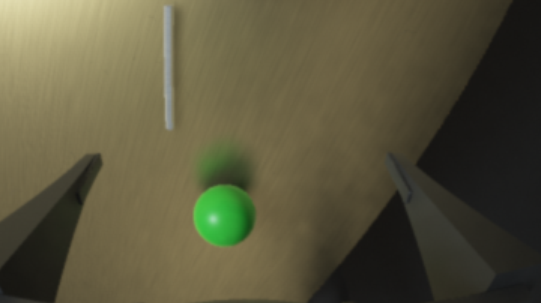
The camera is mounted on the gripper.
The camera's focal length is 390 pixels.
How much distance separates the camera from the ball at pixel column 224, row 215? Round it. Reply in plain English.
0.24 m or so.
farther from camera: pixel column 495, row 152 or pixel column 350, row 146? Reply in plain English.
Pixel column 495, row 152 is further away.
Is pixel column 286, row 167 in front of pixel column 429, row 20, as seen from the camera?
Nope
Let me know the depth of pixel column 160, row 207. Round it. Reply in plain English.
Estimated at 0.28 m.
